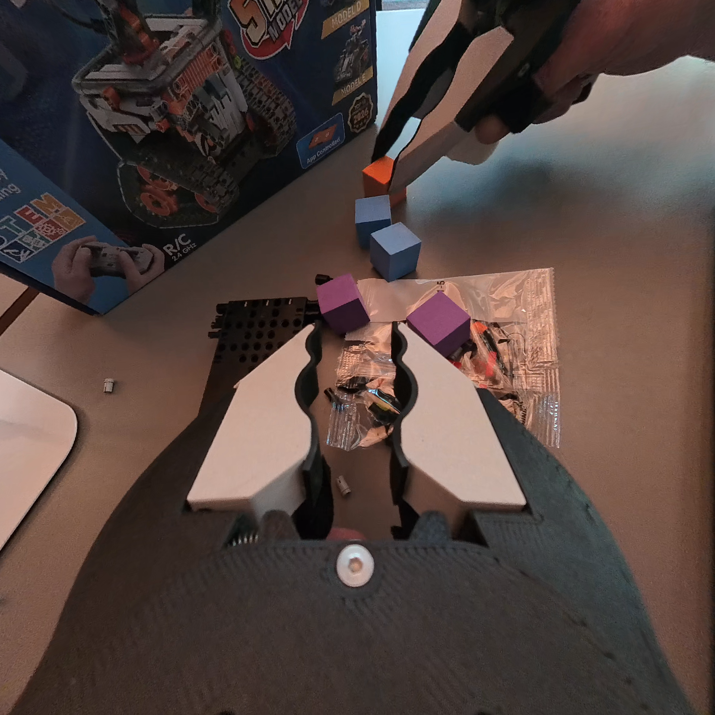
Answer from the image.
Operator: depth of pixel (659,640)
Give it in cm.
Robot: 12.4 cm.
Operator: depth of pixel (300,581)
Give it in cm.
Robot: 4.7 cm.
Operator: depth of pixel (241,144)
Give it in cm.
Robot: 23.0 cm.
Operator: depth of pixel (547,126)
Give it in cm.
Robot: 25.7 cm.
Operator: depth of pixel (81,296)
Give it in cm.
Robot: 23.2 cm.
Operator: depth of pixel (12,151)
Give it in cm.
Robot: 15.9 cm.
